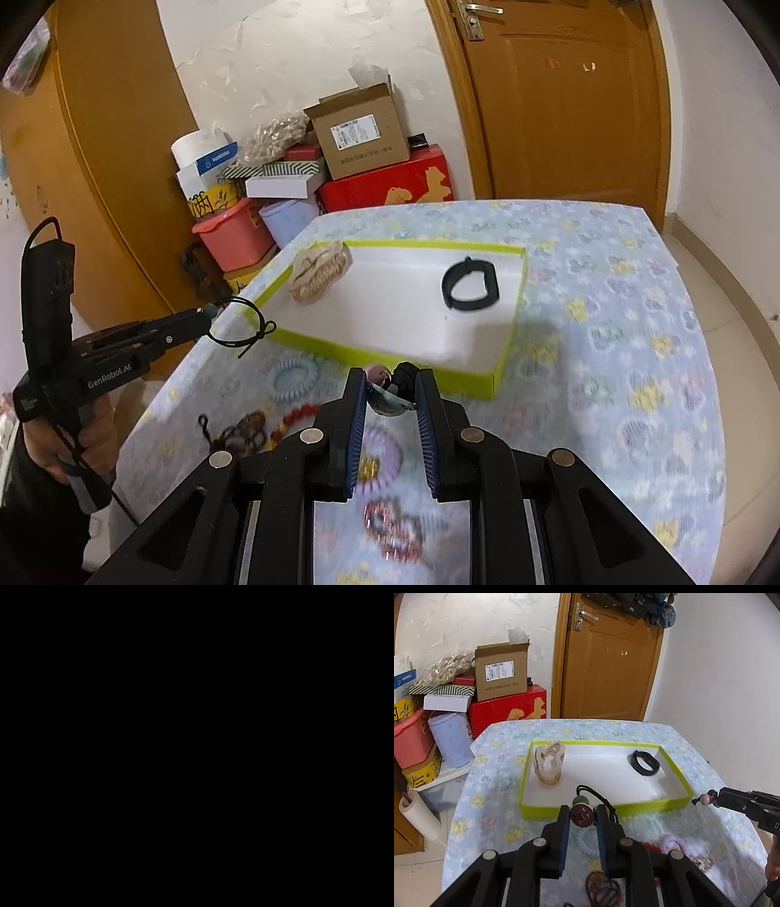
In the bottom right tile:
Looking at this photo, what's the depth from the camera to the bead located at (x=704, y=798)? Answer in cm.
about 16.8 cm

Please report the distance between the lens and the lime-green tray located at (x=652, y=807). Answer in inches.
about 9.0 in

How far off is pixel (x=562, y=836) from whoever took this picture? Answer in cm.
about 8.1 cm

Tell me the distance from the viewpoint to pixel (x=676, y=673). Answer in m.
about 1.184 m

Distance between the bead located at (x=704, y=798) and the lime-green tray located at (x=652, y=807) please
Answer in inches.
about 3.3 in

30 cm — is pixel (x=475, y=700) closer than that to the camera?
no

